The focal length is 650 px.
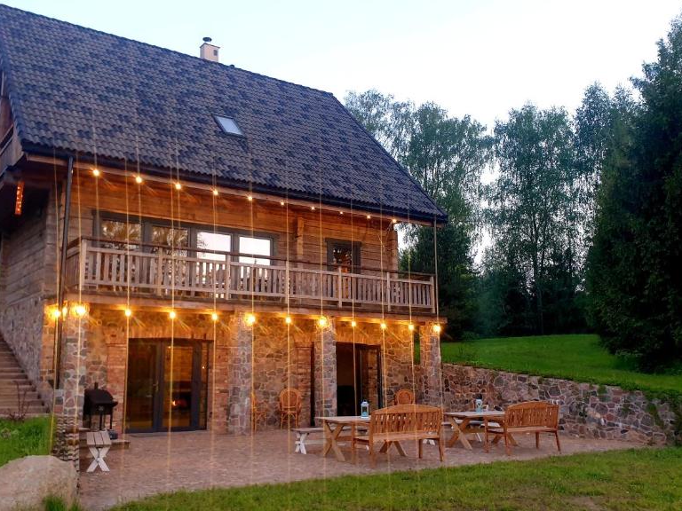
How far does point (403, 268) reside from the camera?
94.5 feet

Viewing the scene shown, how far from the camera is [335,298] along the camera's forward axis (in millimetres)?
15457

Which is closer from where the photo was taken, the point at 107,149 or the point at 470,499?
the point at 470,499

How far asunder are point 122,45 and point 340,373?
11126 mm

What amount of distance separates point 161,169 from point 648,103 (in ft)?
44.8

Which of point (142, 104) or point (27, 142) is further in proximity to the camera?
point (142, 104)

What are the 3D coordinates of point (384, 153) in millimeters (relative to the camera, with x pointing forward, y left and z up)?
(20701, -1348, 3205)

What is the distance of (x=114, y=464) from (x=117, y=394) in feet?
13.0

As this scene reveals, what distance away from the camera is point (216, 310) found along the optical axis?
1375cm

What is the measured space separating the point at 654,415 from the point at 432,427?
15.9 ft

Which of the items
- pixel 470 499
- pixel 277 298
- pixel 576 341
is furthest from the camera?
pixel 576 341

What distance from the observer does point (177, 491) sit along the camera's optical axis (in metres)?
7.65

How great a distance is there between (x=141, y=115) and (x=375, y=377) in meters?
9.05

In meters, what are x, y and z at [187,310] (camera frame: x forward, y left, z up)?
(13.51, 3.20, -1.16)

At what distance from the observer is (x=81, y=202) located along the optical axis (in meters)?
13.8

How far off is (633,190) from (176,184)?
42.4 feet

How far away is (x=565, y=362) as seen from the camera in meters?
20.0

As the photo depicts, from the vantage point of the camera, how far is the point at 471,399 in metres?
17.1

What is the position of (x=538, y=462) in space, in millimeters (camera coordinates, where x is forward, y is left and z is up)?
(10248, -3040, -3198)

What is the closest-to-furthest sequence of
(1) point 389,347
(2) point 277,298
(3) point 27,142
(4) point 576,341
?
(3) point 27,142, (2) point 277,298, (1) point 389,347, (4) point 576,341

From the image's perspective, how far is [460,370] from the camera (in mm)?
17505

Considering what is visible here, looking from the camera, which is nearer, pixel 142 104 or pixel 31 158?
pixel 31 158

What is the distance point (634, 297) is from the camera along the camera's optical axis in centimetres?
1832
